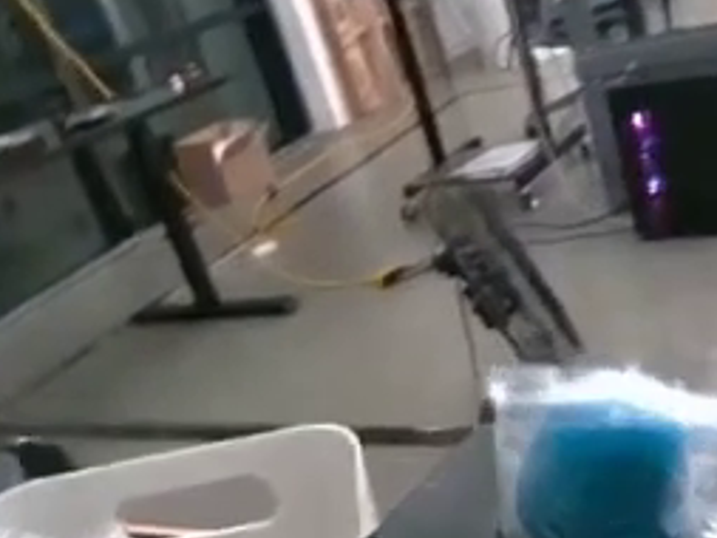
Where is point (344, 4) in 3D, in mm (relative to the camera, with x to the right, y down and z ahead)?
(-53, -1364, 4835)

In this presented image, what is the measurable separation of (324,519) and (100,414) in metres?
2.66

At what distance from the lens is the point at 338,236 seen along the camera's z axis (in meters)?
3.67

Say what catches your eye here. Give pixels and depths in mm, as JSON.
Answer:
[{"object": "wrapped toothbrush", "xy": [593, 496], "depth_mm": 73}]

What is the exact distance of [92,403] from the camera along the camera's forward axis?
294.1 centimetres

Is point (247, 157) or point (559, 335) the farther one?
point (247, 157)

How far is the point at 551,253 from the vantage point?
2.94 metres

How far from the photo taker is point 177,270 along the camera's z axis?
398.3 cm

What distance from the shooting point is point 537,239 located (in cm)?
305.1

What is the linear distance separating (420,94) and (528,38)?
50.2cm

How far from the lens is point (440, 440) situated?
208.2cm

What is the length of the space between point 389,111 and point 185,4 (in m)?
1.15

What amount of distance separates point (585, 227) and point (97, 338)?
1822 millimetres

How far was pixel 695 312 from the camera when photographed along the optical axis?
7.411 ft

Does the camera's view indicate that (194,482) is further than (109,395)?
No

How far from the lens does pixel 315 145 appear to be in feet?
16.28

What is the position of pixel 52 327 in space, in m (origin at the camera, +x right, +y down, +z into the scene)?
(-1.169, 0.229, 3.768)

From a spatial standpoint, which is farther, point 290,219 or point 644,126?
point 290,219
